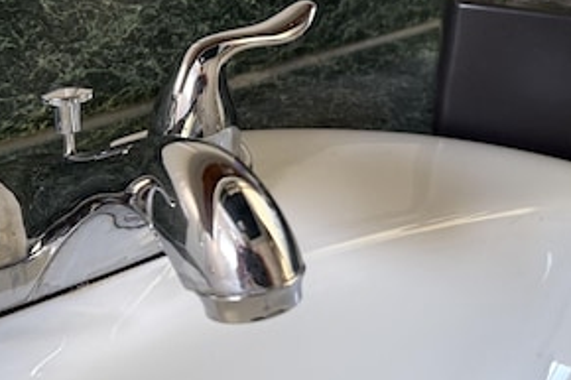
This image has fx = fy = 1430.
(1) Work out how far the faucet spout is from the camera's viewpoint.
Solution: 47.2 centimetres
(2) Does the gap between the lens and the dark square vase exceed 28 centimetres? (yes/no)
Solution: Yes
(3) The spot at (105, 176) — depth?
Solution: 54.4 centimetres
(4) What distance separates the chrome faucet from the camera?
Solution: 55.3 centimetres
